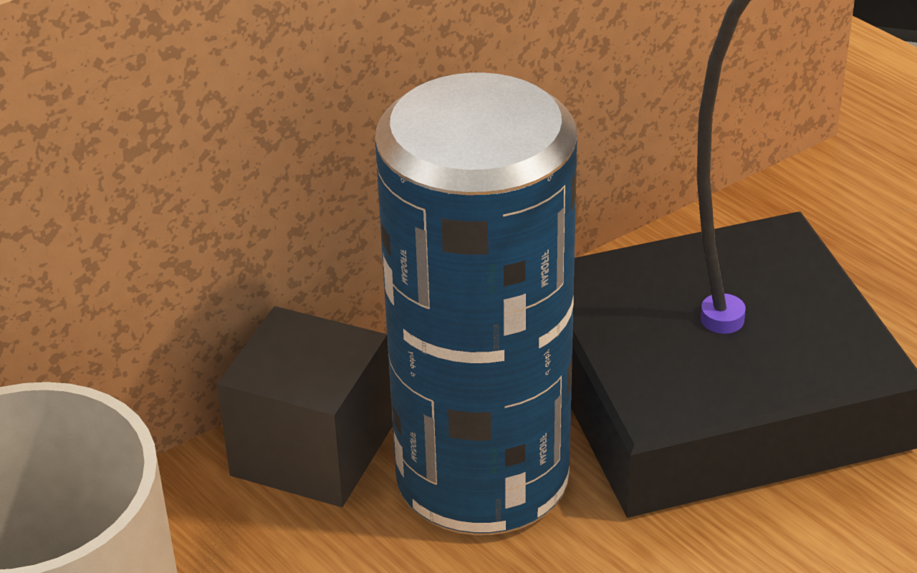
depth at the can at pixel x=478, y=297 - 485 mm.
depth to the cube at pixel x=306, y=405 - 538 mm.
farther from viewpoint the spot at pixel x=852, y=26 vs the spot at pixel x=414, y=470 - The spot at pixel x=852, y=26.
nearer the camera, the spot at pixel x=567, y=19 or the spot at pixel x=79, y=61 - The spot at pixel x=79, y=61.
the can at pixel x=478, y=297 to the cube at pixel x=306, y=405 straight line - 79 mm.
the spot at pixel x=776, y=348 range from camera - 565 mm.
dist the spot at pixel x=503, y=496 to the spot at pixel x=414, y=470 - 27 mm.
